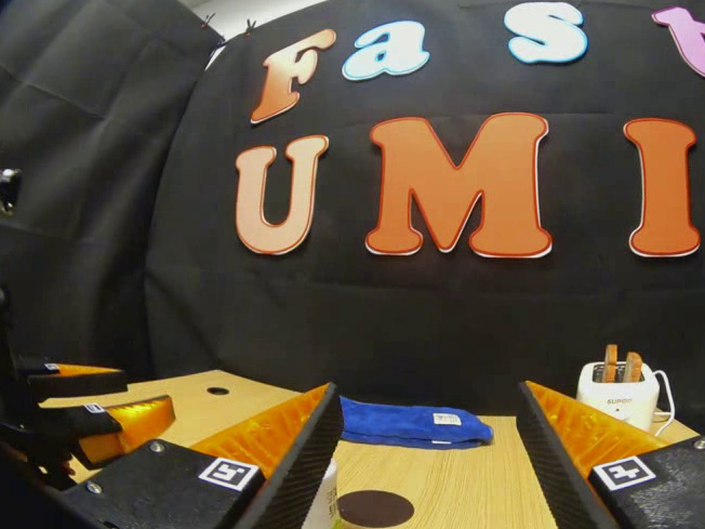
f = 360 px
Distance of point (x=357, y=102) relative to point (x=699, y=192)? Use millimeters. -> around 801 mm
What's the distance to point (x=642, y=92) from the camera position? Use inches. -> around 17.4 in
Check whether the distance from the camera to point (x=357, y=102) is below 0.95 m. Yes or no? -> yes
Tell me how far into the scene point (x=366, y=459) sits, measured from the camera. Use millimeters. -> around 475 mm
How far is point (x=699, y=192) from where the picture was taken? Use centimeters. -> around 38.9 cm
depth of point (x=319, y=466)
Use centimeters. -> around 10.8 cm
